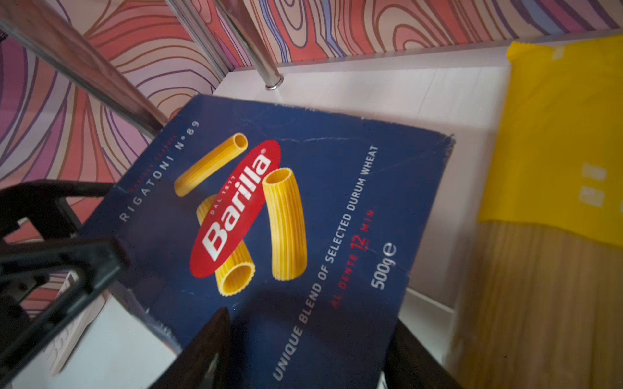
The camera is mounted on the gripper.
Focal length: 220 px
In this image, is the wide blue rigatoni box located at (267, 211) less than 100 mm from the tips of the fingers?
yes
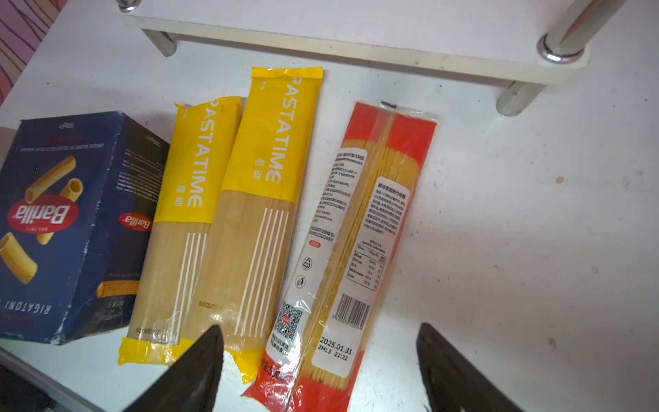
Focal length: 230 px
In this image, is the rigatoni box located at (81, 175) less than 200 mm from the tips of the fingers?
no
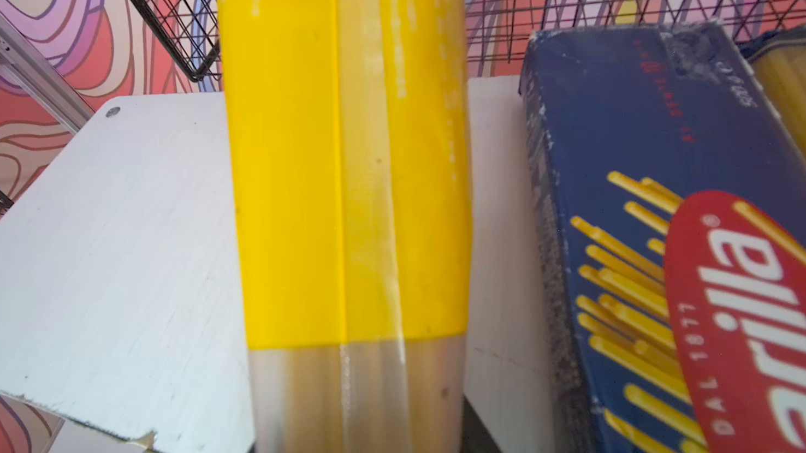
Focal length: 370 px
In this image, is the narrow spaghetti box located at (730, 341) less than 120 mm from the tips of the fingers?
yes
